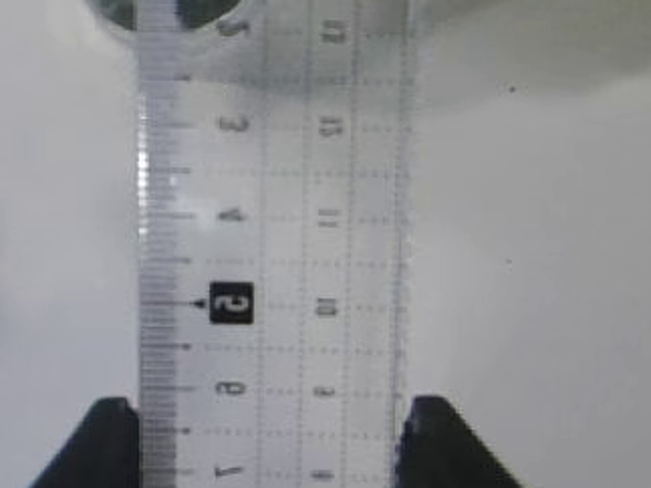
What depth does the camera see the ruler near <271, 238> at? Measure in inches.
4.4
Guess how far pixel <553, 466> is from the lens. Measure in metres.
0.292
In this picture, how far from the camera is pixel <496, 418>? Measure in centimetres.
29.5
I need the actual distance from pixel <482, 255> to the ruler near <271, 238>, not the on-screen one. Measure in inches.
7.9
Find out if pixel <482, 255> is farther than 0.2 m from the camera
Yes
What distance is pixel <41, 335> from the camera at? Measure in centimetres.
30.5
